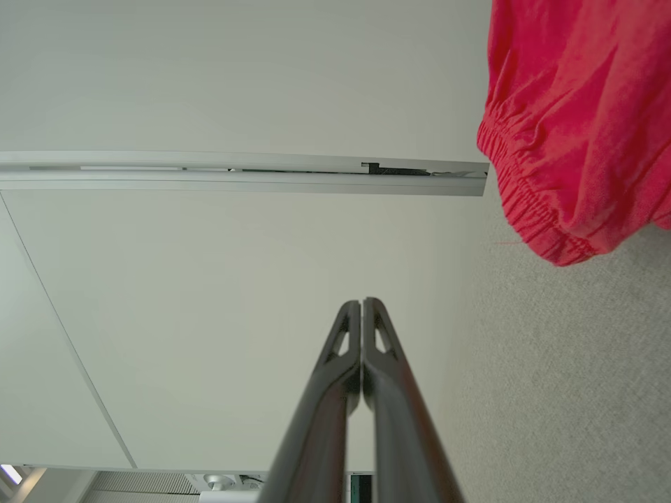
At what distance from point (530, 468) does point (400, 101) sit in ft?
1.94

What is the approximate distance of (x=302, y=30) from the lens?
0.60 metres

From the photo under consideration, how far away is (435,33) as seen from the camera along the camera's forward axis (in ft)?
1.91

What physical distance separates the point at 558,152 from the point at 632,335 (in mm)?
101

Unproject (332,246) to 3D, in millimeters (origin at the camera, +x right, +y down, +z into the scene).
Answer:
(-8, -11, 760)

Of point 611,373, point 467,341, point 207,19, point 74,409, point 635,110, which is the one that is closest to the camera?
point 635,110

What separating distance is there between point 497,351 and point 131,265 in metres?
0.79

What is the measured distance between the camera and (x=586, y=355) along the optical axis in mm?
183

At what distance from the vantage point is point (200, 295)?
0.83 m

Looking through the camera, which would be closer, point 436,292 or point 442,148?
point 442,148

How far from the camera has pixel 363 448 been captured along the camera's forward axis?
1.02 m

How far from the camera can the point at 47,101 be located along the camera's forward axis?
0.68 metres

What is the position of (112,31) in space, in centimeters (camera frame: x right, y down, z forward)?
(-37.9, -37.5, 62.2)

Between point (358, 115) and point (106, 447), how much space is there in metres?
1.25

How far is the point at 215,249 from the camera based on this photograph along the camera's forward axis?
77.8cm

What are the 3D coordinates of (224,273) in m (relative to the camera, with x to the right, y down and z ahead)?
(-0.255, 0.052, 0.802)

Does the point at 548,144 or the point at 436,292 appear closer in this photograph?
the point at 548,144

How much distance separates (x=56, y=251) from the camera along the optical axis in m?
0.80

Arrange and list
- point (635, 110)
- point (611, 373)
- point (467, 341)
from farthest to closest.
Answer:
point (467, 341) → point (611, 373) → point (635, 110)

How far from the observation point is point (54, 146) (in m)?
0.72

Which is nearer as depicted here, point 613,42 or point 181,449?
point 613,42

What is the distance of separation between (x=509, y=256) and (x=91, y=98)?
0.77 m

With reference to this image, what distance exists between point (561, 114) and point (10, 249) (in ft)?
3.50
